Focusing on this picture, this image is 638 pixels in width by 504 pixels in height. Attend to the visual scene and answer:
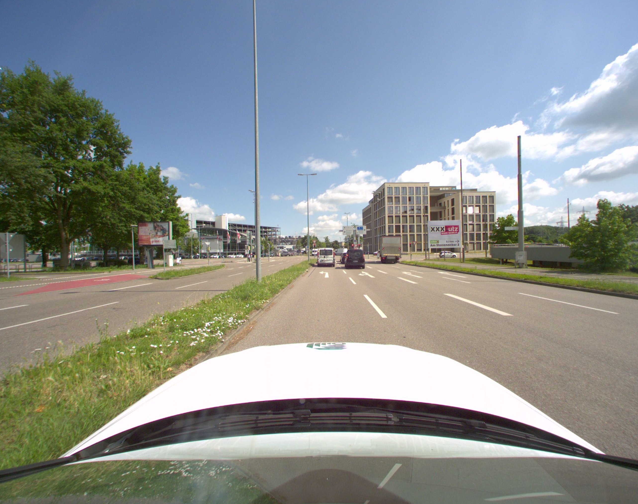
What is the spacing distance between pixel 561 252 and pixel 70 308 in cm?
3133

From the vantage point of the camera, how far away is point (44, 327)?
5.50 meters

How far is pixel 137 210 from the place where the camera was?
1137 inches

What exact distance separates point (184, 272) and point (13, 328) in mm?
15704

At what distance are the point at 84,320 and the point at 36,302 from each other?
6.28 m

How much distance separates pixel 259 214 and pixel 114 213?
26505 millimetres

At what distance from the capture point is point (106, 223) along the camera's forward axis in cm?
2869

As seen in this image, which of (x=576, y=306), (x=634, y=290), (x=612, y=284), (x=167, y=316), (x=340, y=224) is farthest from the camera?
(x=340, y=224)

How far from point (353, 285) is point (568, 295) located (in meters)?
7.53

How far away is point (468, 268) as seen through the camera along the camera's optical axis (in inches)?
721

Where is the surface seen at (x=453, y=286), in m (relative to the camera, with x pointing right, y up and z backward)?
(5.93, -1.50, -10.51)

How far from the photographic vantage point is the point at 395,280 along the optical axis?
13035 millimetres

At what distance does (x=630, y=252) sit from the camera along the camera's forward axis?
1327cm

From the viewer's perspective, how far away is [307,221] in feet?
109

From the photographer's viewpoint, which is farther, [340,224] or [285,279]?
[340,224]

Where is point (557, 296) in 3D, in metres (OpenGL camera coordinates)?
(7.95, -1.47, -7.90)

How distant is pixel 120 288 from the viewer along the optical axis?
42.5 ft

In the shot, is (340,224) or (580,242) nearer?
(580,242)

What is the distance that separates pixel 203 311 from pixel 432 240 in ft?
123

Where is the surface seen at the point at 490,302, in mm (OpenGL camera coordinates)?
(5032, -1468, -6984)

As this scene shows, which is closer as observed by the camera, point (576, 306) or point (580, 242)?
point (576, 306)

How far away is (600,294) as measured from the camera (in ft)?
27.1

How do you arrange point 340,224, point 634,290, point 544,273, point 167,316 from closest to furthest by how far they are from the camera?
point 167,316 → point 634,290 → point 544,273 → point 340,224
